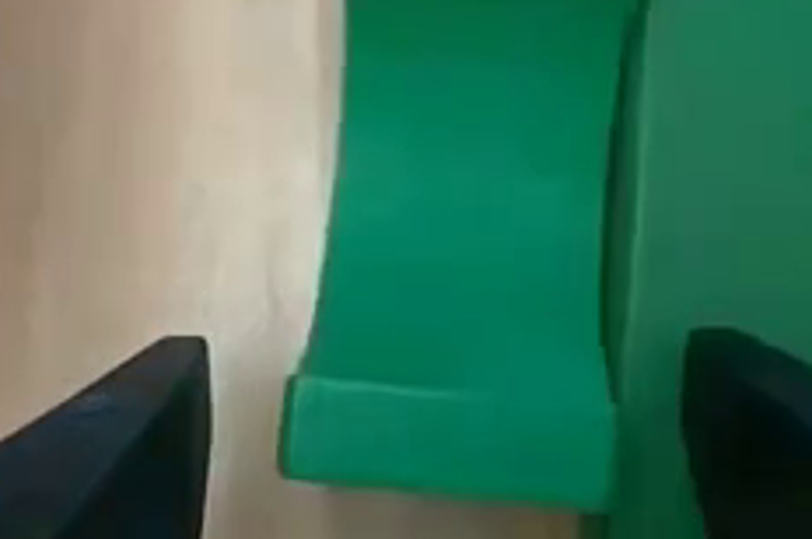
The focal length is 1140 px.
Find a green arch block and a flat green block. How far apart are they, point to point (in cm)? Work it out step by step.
Green arch block: pixel (470, 183), depth ≈ 11.5 cm
Flat green block: pixel (733, 267), depth ≈ 11.2 cm
Gap in the image plane ≈ 2.7 cm
Depth gap = 11.5 − 11.2 = 0.3 cm
Straight-line distance = √(gap in the image plane² + depth gap²) = √(2.7² + 0.3²) = 2.7 cm
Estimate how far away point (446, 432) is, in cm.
9.7
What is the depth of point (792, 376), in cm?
9.2
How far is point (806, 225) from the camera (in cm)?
11.2
